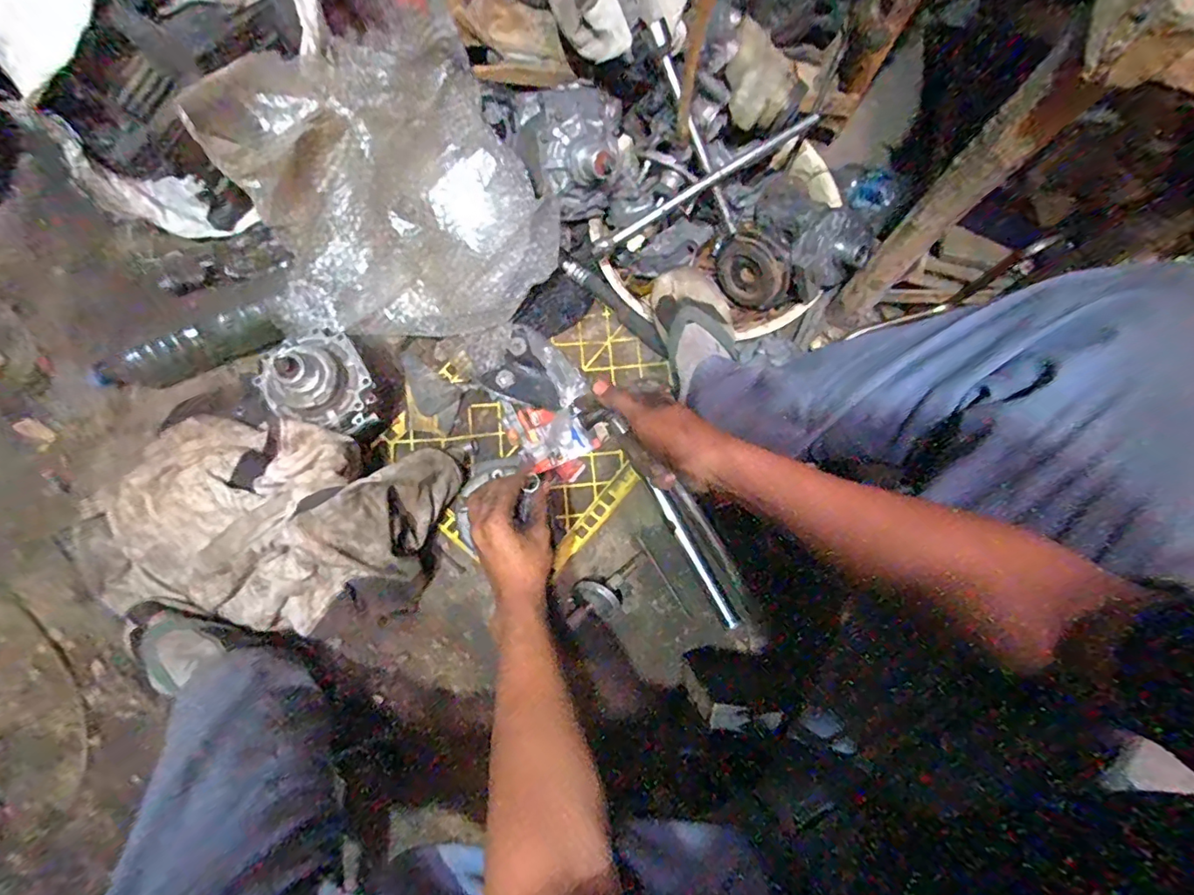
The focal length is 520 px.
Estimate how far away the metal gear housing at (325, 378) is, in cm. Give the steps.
Opposite edges: (255, 383), (375, 383)
True size ≈ 14.1 cm
Size in the image = 375 - 255 = 120 px
Distance from the camera = focal length * true size / size in the image = 520 * 14.1 / 120 = 61.1 cm
